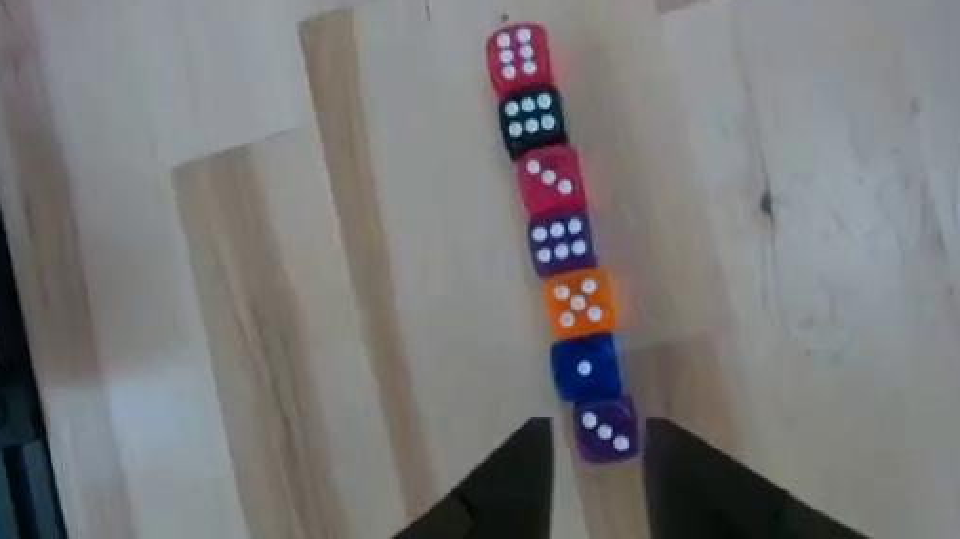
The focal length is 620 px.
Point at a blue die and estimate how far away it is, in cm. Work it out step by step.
Pixel: (583, 355)
Edge pixels: (580, 339), (591, 401)
Size in the image = √((591 − 580)² + (401 − 339)²) = 63 px
True size ≈ 1.3 cm
Distance from the camera = focal length × true size / size in the image = 620 × 1.3 / 63 = 12.8 cm
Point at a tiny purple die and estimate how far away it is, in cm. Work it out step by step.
Pixel: (608, 444)
Edge pixels: (604, 400), (610, 461)
Size in the image = √((610 − 604)² + (461 − 400)²) = 61 px
True size ≈ 1.3 cm
Distance from the camera = focal length × true size / size in the image = 620 × 1.3 / 61 = 13.2 cm
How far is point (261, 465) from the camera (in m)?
0.16
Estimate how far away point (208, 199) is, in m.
0.16
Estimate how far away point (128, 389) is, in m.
0.17
